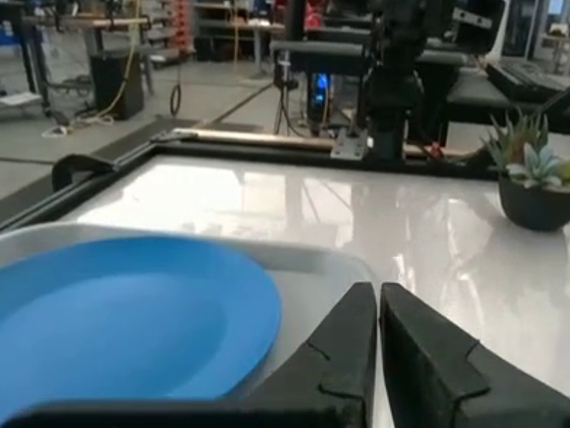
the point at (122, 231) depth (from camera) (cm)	48.0
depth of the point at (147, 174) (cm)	69.7
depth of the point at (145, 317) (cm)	37.4
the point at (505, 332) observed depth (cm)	35.9
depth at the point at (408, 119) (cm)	69.3
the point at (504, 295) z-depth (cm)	40.8
